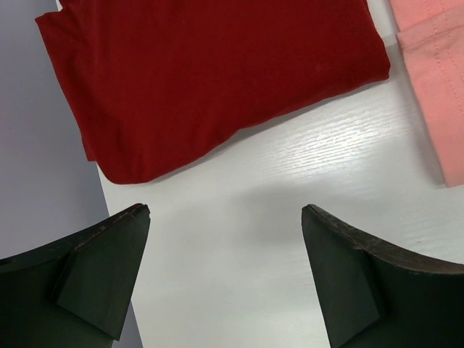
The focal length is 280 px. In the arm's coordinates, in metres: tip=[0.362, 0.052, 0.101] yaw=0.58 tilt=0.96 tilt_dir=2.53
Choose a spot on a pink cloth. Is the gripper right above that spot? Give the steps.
Pink cloth: pixel (431, 36)
Where the gripper would land: (277, 196)
Gap right in the image ≈ 0.097 m
Gap up in the image ≈ 0.095 m
Image right, in the arm's axes = (cos(yaw), sin(yaw)) = (cos(0.58), sin(0.58)) = (0.836, 0.548)
Image up, in the arm's axes = (-sin(yaw), cos(yaw)) = (-0.548, 0.836)
Move = gap right × image right + gap up × image up = 0.097 × (0.836, 0.548) + 0.095 × (-0.548, 0.836) = (0.029, 0.133) m
Target = tip + move = (0.362, 0.052) + (0.029, 0.133) = (0.391, 0.185) m
Length of the move = √(0.029² + 0.133²) = 0.136 m
Lined up (within 0.02 m)? 0.136 ≥ 0.02, so no
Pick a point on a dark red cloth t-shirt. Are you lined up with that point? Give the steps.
Dark red cloth t-shirt: pixel (162, 77)
Where the gripper would land: (277, 196)
Gap right in the image ≈ -0.090 m
Gap up in the image ≈ 0.098 m
Image right, in the arm's axes = (cos(yaw), sin(yaw)) = (cos(0.58), sin(0.58)) = (0.836, 0.548)
Image up, in the arm's axes = (-sin(yaw), cos(yaw)) = (-0.548, 0.836)
Move = gap right × image right + gap up × image up = -0.090 × (0.836, 0.548) + 0.098 × (-0.548, 0.836) = (-0.129, 0.033) m
Target = tip + move = (0.362, 0.052) + (-0.129, 0.033) = (0.233, 0.085) m
Length of the move = √((-0.129)² + 0.033²) = 0.133 m
Lined up (within 0.02 m)? 0.133 ≥ 0.02, so no
